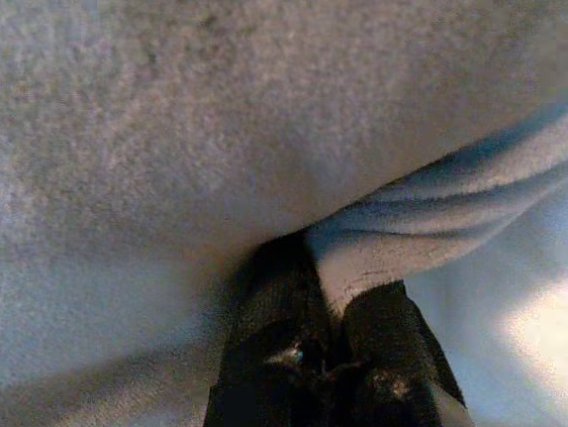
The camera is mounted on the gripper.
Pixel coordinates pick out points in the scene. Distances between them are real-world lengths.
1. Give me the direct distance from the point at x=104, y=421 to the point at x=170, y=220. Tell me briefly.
roughly 6.2 centimetres
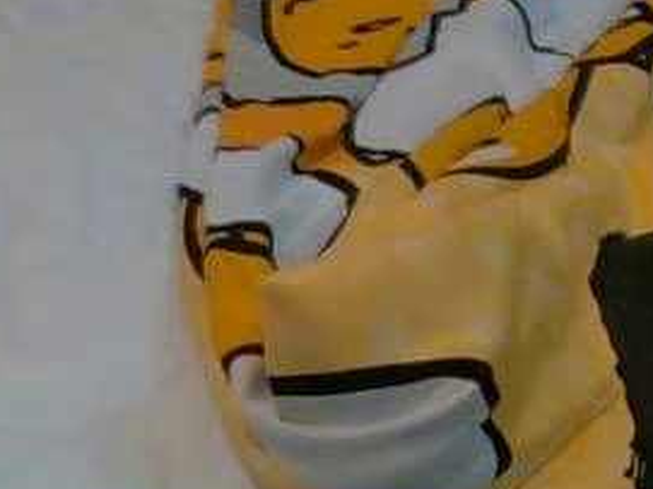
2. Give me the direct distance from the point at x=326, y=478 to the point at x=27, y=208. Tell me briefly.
roughly 20.1 centimetres
